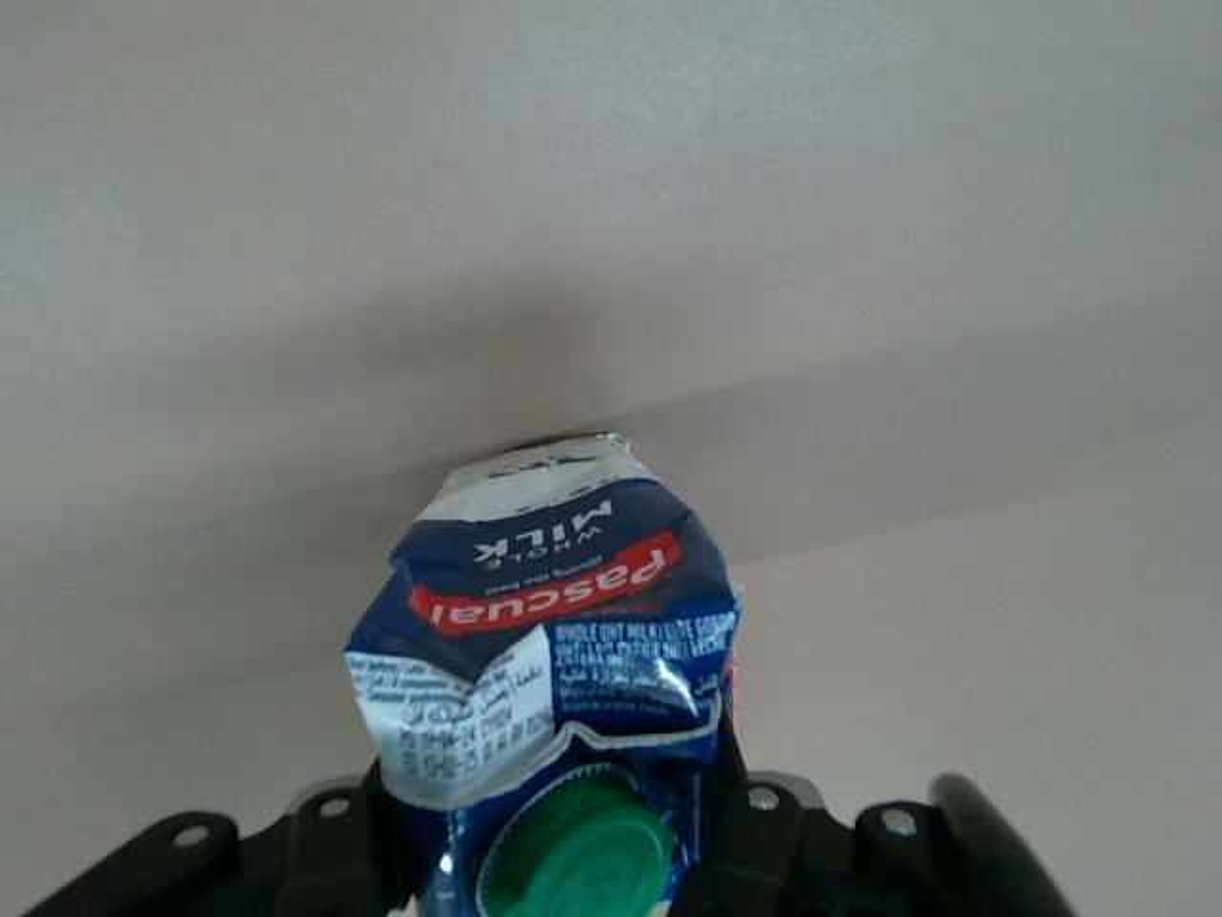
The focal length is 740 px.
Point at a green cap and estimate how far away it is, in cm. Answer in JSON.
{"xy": [587, 851], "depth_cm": 10.4}
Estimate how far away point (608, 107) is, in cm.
27.0
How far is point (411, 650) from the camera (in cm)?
10.8
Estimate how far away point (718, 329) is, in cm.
29.8
